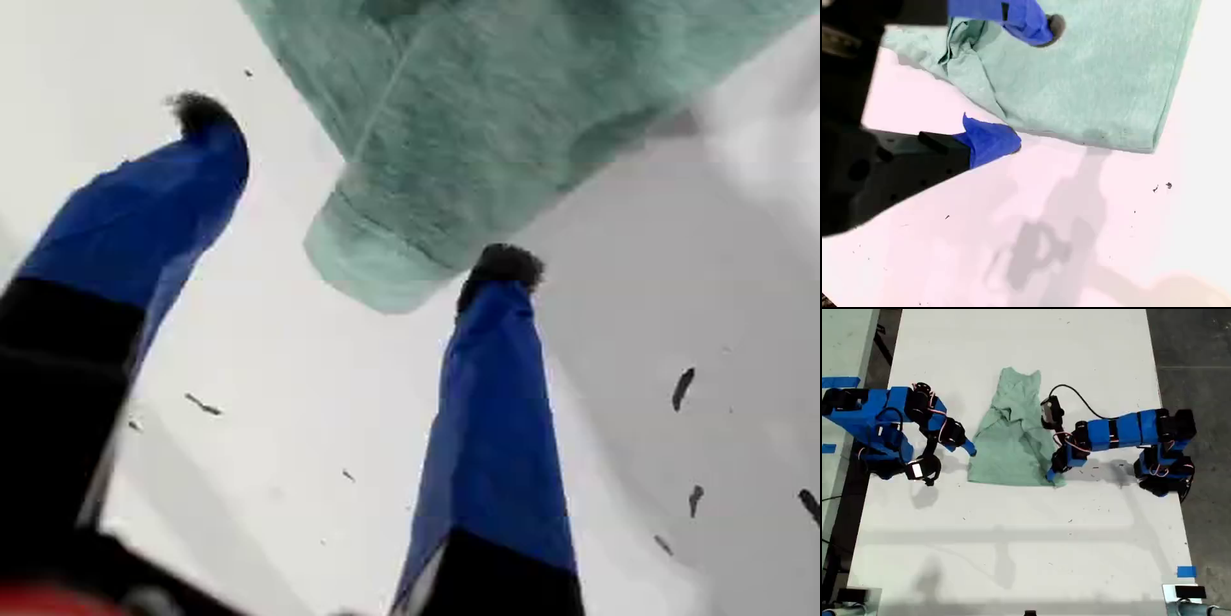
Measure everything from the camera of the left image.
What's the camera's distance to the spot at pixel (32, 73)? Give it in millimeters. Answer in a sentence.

The estimated depth of the spot at pixel (32, 73) from the camera is 212 mm.

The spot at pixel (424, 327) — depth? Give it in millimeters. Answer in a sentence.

The depth of the spot at pixel (424, 327) is 204 mm.

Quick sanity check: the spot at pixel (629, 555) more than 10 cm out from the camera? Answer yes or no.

Yes.

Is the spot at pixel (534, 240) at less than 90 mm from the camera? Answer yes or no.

No.

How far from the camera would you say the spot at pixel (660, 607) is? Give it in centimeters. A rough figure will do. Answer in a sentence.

The distance between the lens and the spot at pixel (660, 607) is 22 cm.

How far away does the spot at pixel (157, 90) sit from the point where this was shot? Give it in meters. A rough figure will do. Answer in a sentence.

The distance between the lens and the spot at pixel (157, 90) is 0.20 m.

